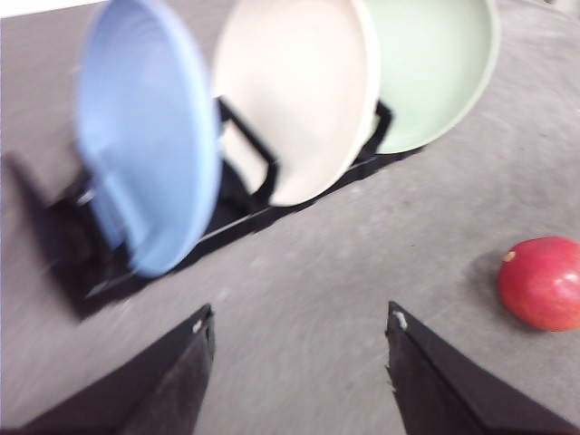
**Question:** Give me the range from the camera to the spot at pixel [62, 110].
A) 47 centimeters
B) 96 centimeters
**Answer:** A

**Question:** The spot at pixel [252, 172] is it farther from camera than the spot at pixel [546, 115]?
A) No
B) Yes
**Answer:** A

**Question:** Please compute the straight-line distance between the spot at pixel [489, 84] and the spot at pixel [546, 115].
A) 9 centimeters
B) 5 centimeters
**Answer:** A

